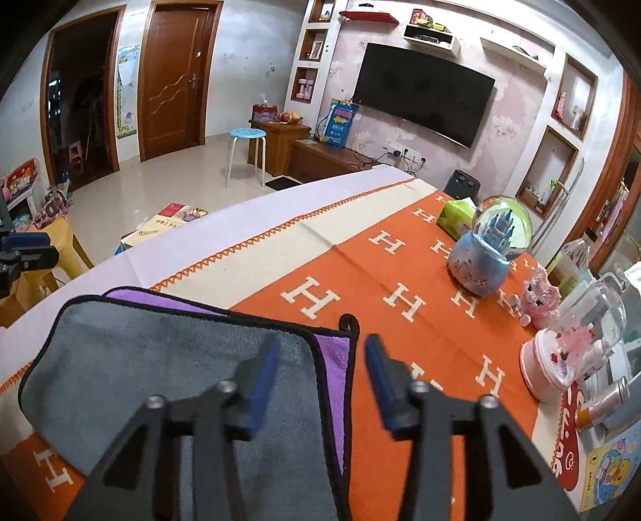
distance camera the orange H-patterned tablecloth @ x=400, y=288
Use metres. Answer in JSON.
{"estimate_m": 0.30}
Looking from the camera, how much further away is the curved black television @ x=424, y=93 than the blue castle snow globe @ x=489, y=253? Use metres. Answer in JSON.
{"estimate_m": 1.07}
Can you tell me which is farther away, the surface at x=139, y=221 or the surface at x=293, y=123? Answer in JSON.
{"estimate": "surface at x=293, y=123"}
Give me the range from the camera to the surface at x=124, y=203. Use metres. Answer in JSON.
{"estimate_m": 1.49}
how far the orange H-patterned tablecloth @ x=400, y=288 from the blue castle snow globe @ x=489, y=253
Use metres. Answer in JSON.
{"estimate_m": 0.15}
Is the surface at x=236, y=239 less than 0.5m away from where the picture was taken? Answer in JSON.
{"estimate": true}
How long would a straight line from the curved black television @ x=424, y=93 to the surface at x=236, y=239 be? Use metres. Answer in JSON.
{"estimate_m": 1.92}
